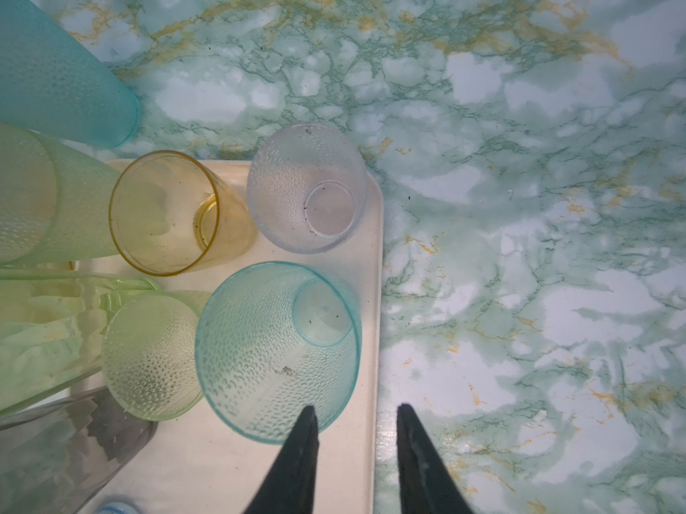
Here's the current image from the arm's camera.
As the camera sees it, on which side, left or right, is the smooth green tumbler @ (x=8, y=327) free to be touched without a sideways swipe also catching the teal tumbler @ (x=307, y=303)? Left
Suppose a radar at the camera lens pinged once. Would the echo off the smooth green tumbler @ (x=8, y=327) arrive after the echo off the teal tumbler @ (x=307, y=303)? No
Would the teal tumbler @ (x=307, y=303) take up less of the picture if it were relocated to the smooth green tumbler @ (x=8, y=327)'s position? No
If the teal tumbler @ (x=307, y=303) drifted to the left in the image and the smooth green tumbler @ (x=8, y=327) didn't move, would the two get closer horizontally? Yes
